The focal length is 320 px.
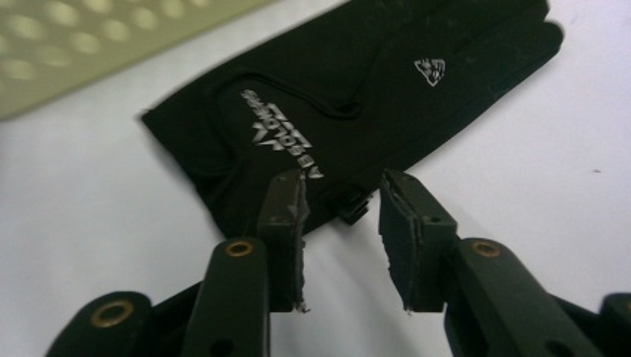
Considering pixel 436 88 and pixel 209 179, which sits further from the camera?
pixel 436 88

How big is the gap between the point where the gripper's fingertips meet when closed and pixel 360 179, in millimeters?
14

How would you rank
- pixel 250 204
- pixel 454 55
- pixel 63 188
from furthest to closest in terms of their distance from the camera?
1. pixel 454 55
2. pixel 63 188
3. pixel 250 204

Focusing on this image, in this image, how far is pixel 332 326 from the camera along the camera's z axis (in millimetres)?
113

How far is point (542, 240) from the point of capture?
4.94 inches

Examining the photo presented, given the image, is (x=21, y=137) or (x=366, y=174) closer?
(x=366, y=174)

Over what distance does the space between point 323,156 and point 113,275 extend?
0.092 m

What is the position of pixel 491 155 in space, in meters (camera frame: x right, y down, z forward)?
(0.078, -0.010, 0.143)

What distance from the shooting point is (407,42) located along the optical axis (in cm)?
17.2

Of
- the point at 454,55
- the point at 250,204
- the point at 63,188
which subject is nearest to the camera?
the point at 250,204

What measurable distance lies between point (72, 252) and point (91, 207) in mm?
19

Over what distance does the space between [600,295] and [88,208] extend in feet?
0.659

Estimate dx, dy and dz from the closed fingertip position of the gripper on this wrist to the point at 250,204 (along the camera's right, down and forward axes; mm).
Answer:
(-31, 3, 1)

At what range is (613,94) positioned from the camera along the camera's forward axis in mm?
157

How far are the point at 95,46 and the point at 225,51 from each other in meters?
0.061

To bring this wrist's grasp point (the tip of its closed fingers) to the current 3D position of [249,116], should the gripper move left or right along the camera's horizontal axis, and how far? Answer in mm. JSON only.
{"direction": "left", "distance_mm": 38}

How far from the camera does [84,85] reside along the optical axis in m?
0.164

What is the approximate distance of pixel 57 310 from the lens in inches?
4.61

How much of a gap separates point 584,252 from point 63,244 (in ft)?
0.668

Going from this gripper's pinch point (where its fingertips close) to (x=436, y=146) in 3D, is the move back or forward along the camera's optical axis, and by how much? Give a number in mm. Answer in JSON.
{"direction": "forward", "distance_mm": 26}

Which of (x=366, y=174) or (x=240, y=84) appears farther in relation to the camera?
(x=240, y=84)

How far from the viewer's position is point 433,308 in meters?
0.075

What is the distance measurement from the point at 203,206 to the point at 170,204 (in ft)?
0.054

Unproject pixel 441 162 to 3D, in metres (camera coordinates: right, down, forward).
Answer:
(0.054, -0.007, 0.139)

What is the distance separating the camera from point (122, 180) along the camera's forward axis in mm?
140

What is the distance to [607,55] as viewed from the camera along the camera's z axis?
169mm

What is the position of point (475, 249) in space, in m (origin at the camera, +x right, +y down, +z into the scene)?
(0.034, 0.015, 0.068)
